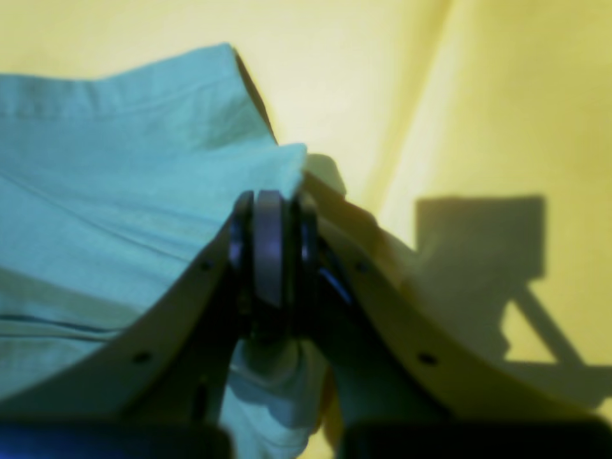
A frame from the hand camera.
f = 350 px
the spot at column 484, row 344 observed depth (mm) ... 153
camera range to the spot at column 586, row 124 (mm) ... 144
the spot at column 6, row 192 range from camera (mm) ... 151
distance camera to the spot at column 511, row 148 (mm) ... 147
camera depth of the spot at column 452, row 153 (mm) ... 148
